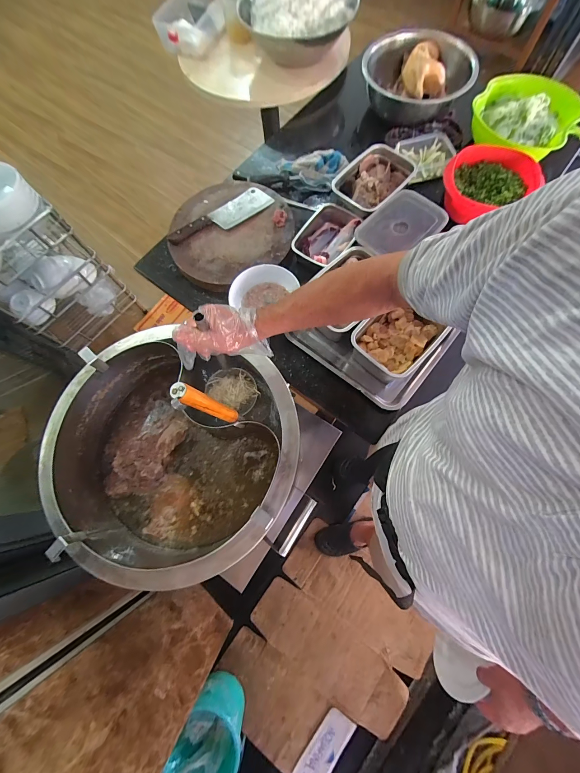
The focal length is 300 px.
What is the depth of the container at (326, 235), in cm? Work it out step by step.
Endpoints: (347, 210), (305, 260)
Real size: about 17.3 cm
Size in the image = sqrt((347 - 305)^2 + (260 - 210)^2) = 65 px
Depth = focal length * real size / size in the image = 300 * 17.3 / 65 = 79.8 cm
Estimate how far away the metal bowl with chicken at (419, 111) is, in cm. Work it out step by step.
Endpoints: (362, 74), (479, 74)
Real size: about 35.2 cm
Size in the image = 479 - 362 = 117 px
Depth = focal length * real size / size in the image = 300 * 35.2 / 117 = 90.3 cm
